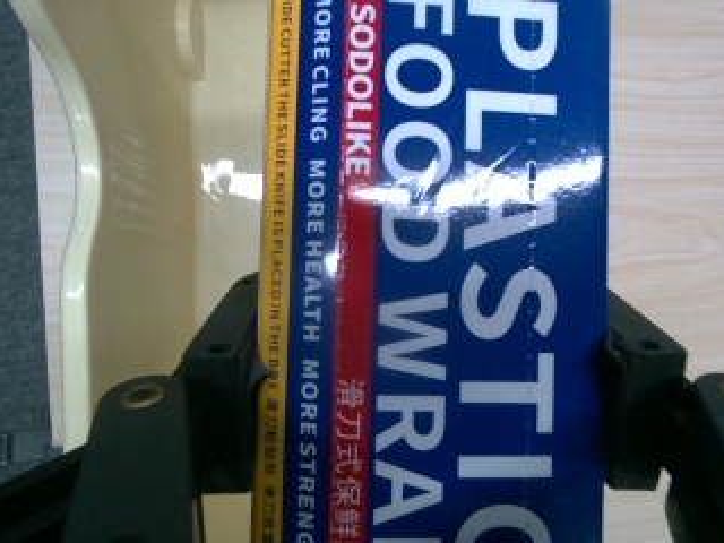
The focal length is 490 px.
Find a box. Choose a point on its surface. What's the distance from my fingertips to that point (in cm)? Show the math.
Where the fingertips would meet: at (406, 304), depth ≈ 11.4 cm
Box: at (433, 324), depth ≈ 7.6 cm
Ahead = object depth - fingertip depth = 7.6 - 11.4 = -3.8 cm
Right of the fingertips ≈ 0.1 cm
Down from the fingertips ≈ 0.1 cm
Distance = √(ahead² + right² + down²) = √((-3.8)² + 0.1² + 0.1²) = 3.8 cm
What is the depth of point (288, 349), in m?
0.07
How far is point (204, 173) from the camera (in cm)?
33.8
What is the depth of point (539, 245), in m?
0.08
